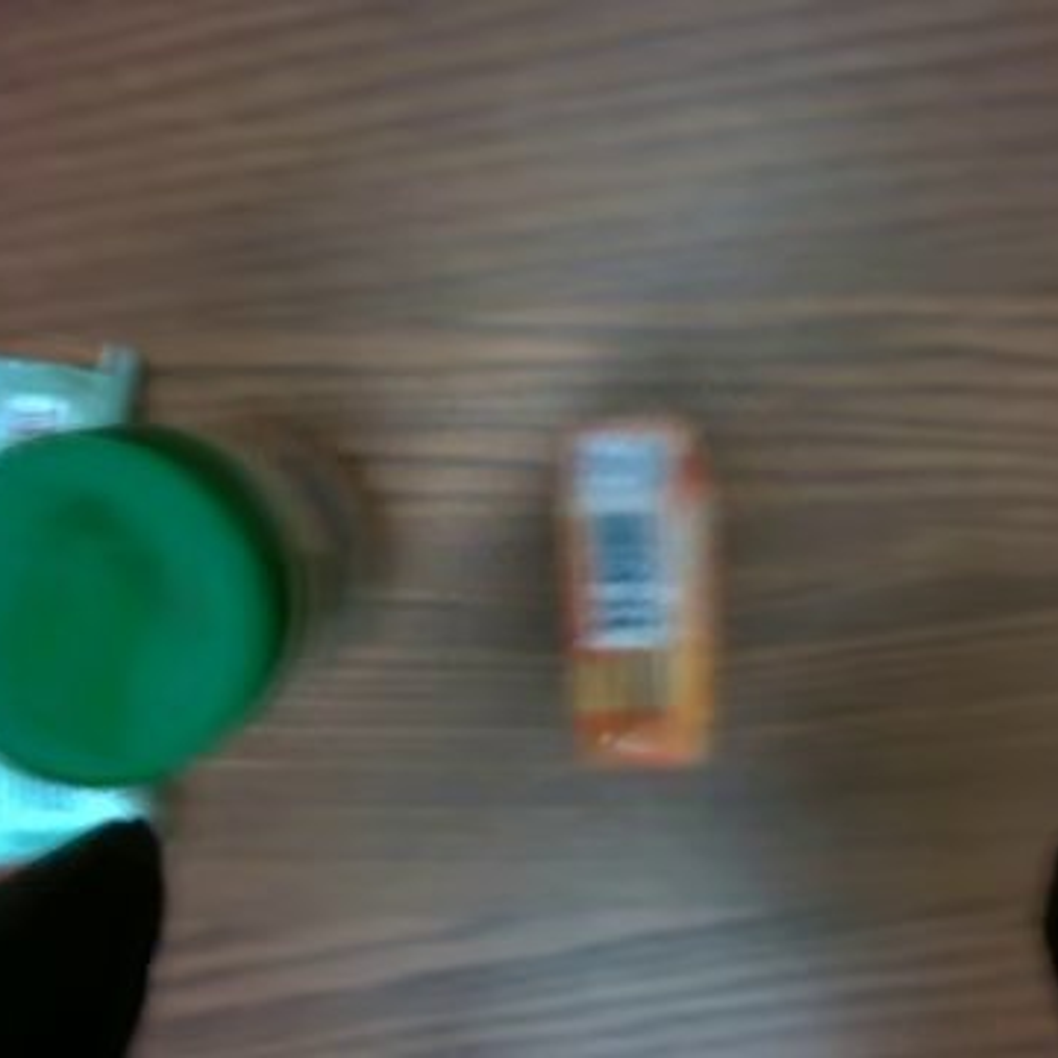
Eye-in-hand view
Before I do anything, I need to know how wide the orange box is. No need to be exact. The orange box: about 0.03 metres.
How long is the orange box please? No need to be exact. Somewhere around 0.07 metres.
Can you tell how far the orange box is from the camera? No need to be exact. Its depth is about 0.19 metres.
